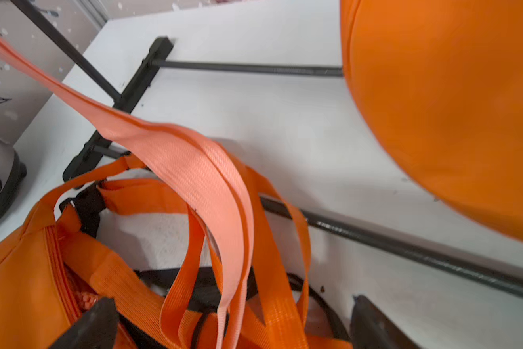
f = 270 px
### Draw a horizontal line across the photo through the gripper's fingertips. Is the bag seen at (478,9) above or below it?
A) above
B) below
A)

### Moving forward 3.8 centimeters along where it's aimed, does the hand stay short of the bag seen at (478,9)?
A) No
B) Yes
B)

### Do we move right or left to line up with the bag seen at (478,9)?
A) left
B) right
B)

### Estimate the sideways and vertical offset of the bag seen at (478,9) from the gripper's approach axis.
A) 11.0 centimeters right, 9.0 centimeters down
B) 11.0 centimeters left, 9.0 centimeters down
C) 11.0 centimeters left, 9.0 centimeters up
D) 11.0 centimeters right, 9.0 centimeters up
D)

